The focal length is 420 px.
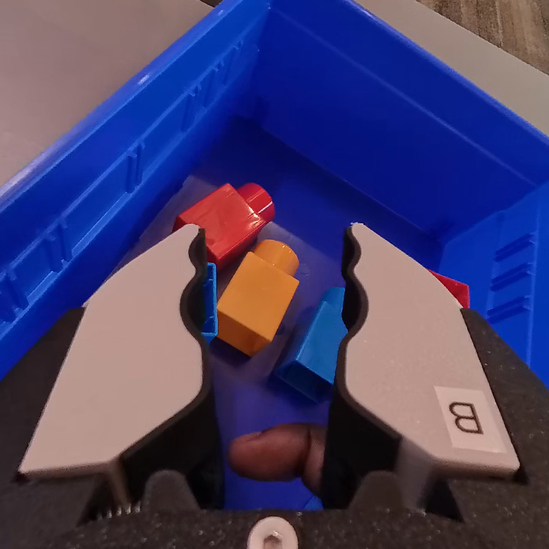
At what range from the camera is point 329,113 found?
271 mm

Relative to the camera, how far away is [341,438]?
7.7 cm

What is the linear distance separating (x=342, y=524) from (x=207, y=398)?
3.0cm

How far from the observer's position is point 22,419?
0.230 feet

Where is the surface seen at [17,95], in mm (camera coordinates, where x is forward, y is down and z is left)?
(243, -107, 151)

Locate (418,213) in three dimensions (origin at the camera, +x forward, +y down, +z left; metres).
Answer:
(0.305, -0.047, -0.107)

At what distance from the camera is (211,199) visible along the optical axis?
0.720 ft

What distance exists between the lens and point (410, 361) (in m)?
0.080

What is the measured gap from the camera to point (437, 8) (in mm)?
2029

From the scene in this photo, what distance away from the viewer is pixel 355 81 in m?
0.249

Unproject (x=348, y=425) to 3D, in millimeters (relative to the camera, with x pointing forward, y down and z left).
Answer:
(73, 26, -13)

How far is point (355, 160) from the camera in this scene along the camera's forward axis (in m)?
0.291

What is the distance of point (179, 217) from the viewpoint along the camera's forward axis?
8.22 inches
